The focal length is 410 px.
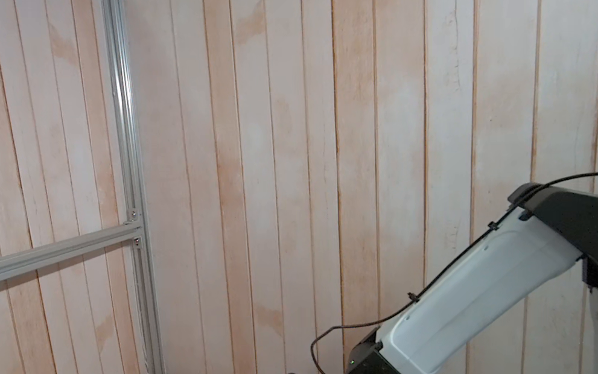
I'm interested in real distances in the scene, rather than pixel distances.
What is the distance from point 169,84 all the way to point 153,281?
0.41 metres

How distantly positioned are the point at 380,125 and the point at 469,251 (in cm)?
35.1

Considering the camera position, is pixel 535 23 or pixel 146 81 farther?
pixel 146 81

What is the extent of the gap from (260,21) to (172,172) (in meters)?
0.32

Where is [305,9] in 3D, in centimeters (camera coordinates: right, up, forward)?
(-0.2, 28.0, 78.0)

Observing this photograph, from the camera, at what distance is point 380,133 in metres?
0.76

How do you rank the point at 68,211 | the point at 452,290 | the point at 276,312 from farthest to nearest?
the point at 276,312
the point at 68,211
the point at 452,290

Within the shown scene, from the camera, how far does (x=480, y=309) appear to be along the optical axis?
0.43 m

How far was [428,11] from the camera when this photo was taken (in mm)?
742

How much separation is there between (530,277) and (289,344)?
49.7 centimetres

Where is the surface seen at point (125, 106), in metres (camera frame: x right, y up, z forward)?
(-0.373, 0.166, 0.841)

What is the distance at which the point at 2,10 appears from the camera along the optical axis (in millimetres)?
601

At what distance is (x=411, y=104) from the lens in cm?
75.3

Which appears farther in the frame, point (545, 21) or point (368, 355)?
point (545, 21)

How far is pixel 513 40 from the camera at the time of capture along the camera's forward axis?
719 millimetres

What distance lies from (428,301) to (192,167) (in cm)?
54.5

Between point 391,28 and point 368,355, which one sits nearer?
point 368,355

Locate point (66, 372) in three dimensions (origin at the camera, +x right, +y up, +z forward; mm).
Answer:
(-423, -317, 634)

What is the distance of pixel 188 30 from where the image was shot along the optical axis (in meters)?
0.83

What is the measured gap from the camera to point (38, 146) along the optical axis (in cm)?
63.9

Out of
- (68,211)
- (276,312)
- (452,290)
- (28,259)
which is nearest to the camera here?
(452,290)

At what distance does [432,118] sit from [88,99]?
24.43 inches

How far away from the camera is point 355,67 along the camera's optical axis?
2.522 ft
